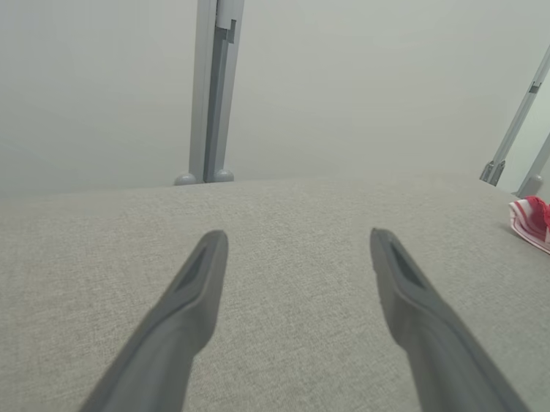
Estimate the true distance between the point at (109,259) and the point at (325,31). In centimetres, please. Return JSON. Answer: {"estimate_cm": 58.4}
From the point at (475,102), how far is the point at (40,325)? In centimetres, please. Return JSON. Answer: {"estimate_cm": 107.0}
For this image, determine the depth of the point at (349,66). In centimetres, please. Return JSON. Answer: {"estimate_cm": 71.3}
